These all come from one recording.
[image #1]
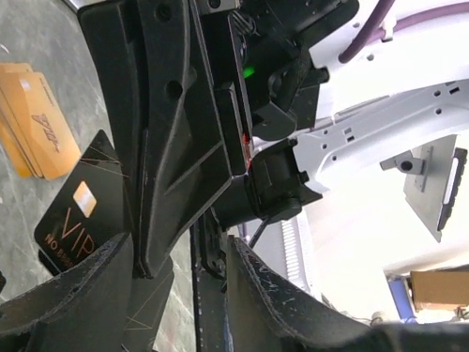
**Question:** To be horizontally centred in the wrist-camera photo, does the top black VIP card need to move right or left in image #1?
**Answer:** right

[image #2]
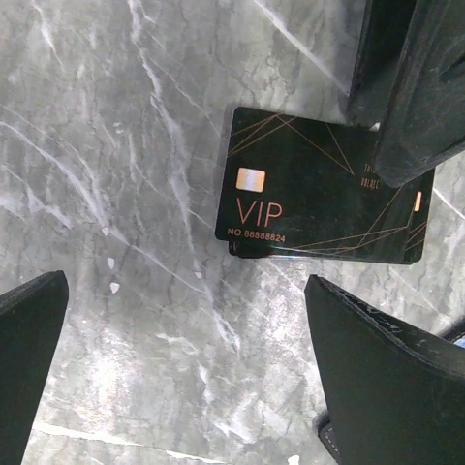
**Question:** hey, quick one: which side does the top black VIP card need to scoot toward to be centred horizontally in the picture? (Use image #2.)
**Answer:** left

